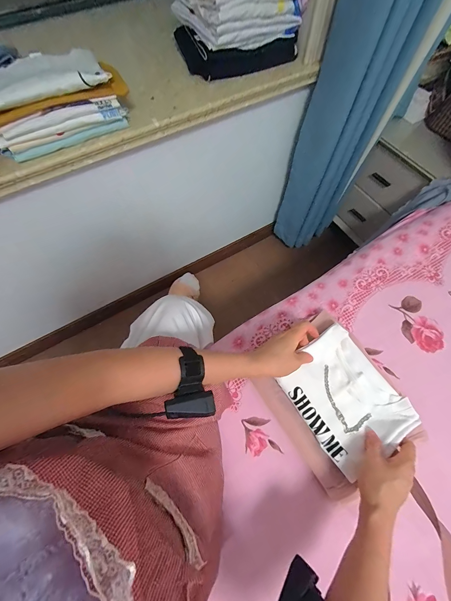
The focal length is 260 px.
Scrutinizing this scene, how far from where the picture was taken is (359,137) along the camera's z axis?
790 mm

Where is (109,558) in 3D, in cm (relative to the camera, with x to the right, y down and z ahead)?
(-8.8, 19.5, 19.8)

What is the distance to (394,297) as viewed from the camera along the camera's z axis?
610 mm

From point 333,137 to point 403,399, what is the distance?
0.731 metres

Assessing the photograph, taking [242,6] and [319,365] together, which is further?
[242,6]

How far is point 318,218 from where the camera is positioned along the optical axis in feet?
3.458

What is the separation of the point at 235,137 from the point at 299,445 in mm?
803

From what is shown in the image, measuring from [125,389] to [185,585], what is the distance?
0.696 feet

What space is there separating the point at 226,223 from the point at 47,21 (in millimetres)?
827

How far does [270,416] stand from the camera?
51.5 centimetres

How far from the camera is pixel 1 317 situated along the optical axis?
0.746 meters

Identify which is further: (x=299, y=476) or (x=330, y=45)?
(x=330, y=45)

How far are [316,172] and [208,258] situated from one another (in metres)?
0.559

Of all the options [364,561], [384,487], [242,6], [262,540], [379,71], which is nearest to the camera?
[364,561]

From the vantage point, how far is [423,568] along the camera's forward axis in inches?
16.56

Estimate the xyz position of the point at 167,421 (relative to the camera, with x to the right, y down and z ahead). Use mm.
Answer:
(-96, 198, 429)

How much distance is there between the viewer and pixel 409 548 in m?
0.426

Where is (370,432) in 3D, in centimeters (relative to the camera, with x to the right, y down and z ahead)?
(25.1, 22.9, 45.6)

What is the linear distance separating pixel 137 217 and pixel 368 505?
862 mm

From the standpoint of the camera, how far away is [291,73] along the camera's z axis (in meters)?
0.677

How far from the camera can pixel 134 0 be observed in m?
0.939

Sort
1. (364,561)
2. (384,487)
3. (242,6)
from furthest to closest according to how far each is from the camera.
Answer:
(242,6) → (384,487) → (364,561)
